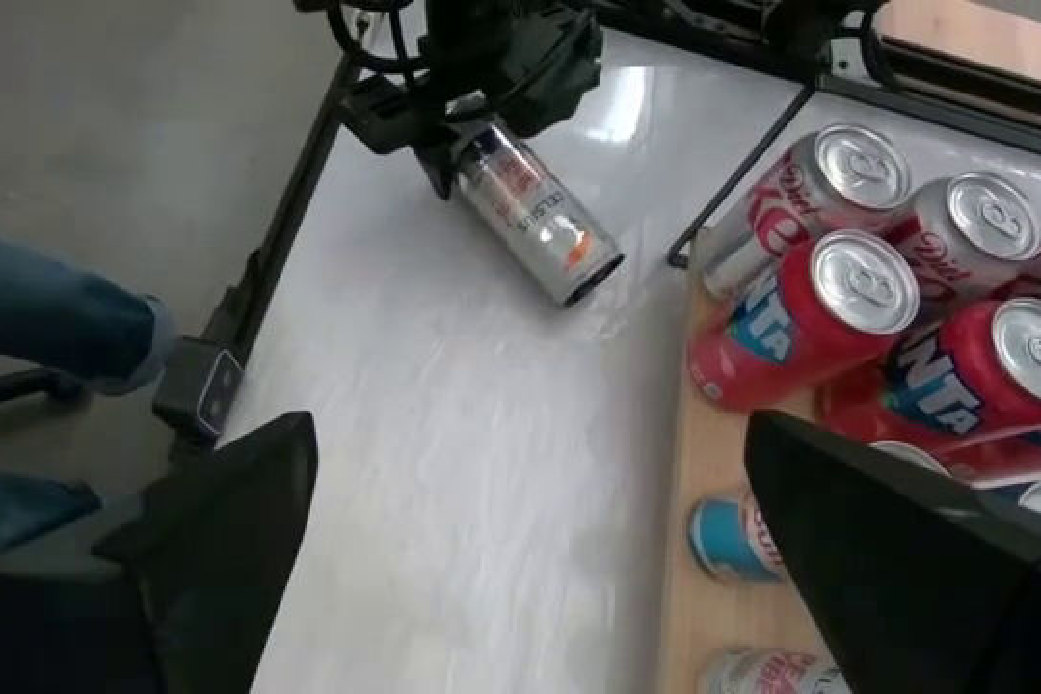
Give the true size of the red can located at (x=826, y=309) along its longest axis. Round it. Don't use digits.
five inches
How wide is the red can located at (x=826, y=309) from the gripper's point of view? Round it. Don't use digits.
two inches
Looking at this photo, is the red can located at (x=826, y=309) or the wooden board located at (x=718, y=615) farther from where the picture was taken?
the wooden board
